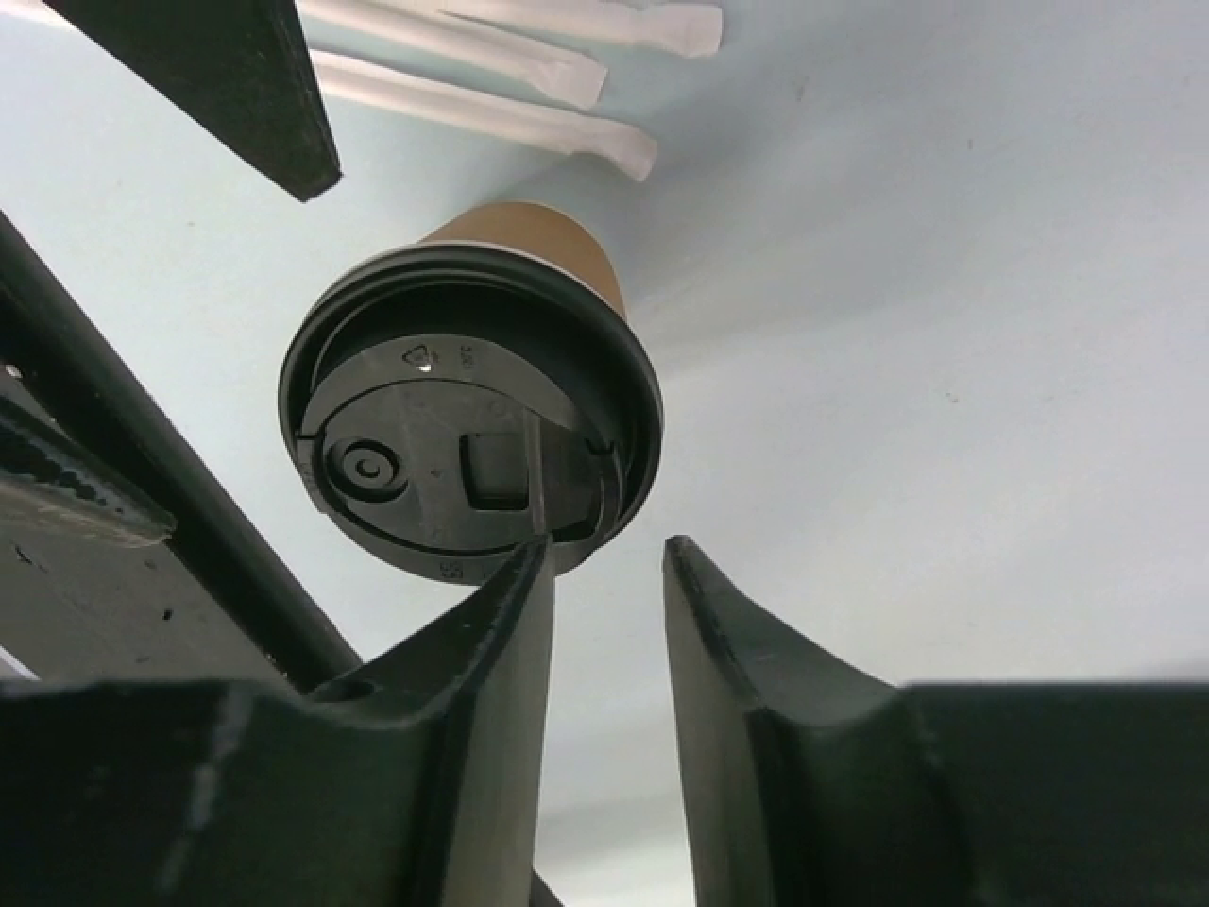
Can you estimate how wide the black lid actually is? A rough figure will do.
Something like 0.08 m.
